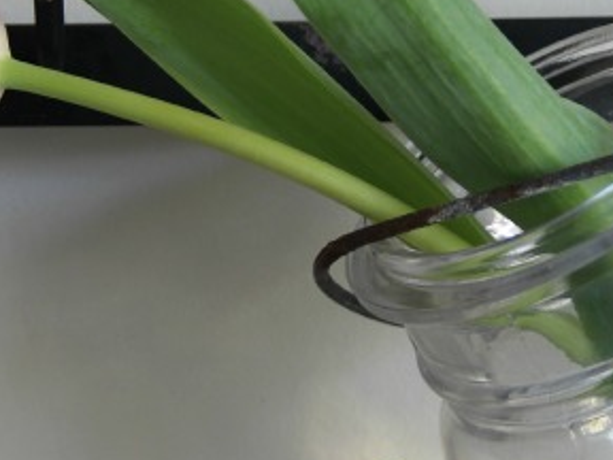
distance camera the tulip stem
The distance from the camera to the tulip stem is 36.0 cm.
